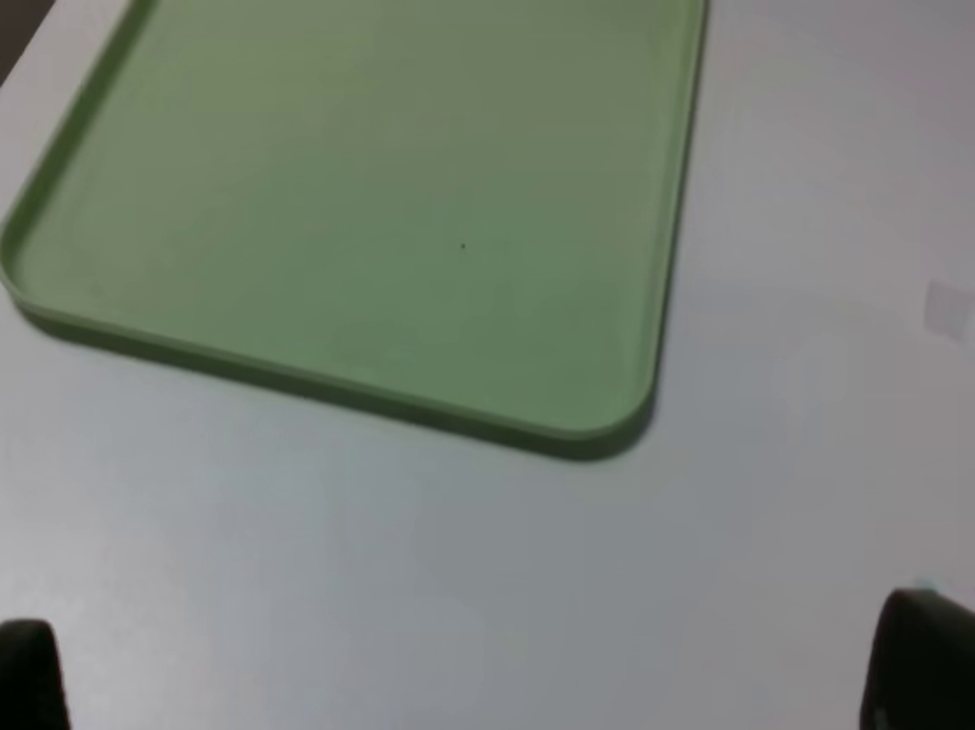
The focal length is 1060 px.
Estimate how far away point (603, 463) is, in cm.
40.0
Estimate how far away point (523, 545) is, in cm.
37.9
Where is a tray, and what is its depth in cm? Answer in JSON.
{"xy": [364, 210], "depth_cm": 45.3}
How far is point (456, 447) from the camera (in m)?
0.40
